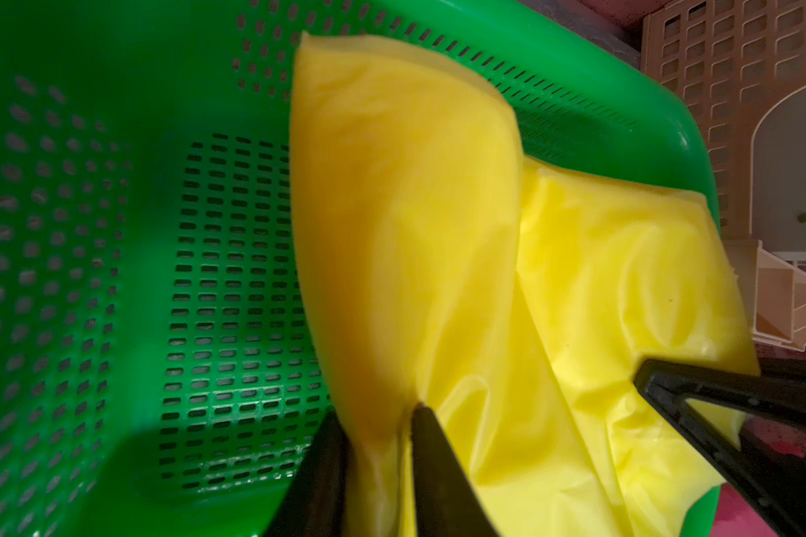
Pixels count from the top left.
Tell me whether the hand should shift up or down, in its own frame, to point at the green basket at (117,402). Down
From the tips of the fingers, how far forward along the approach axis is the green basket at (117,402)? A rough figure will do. About 0.04 metres
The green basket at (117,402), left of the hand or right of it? Left
